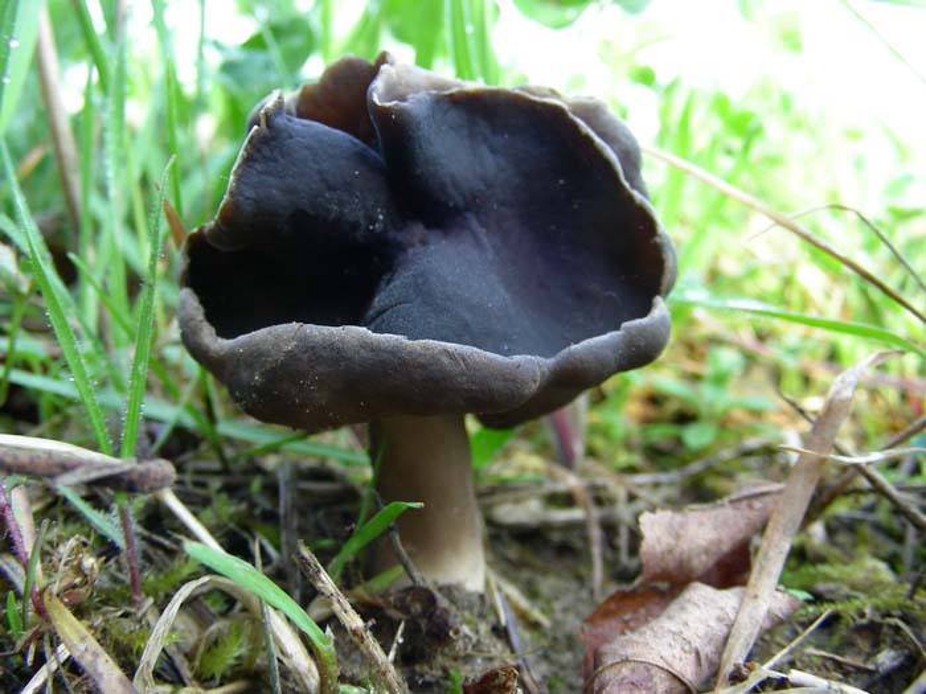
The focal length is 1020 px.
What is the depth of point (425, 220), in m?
0.087
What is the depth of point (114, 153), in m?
0.164
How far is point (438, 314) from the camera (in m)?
0.084
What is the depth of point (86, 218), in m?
0.164
